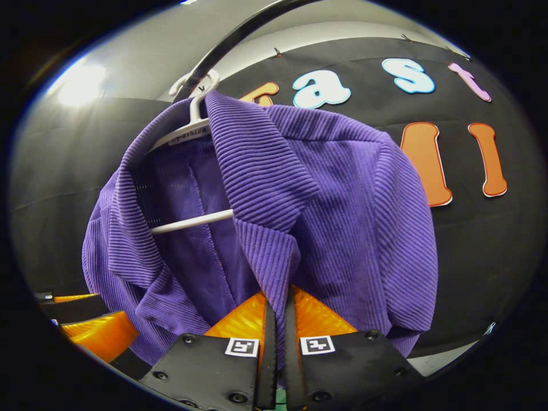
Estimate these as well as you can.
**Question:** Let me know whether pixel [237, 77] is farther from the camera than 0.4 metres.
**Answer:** Yes.

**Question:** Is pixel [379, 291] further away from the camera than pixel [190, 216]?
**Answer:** No.

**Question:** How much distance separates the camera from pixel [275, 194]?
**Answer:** 0.117 metres.

